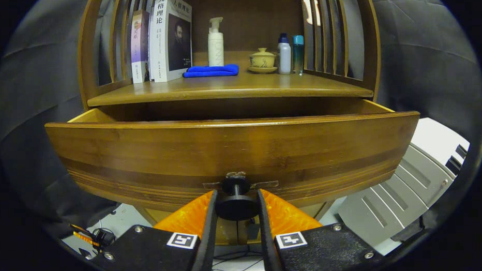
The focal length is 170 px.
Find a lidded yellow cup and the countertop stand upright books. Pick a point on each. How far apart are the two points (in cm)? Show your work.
Lidded yellow cup: pixel (262, 60), depth ≈ 42.4 cm
Countertop stand upright books: pixel (167, 39), depth ≈ 31.8 cm
Offset across the image ≈ 22.7 cm
Depth offset = 42.4 - 31.8 = 10.6 cm
Straight-line distance = √(offset across the image² + depth offset²) = √(22.7² + 10.6²) = 25.1 cm
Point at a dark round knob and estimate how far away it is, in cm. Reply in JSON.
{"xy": [237, 206], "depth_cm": 11.4}
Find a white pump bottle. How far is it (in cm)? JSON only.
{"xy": [216, 43], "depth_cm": 41.5}
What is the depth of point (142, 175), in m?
0.152
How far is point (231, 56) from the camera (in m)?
0.530
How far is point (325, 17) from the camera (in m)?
0.340
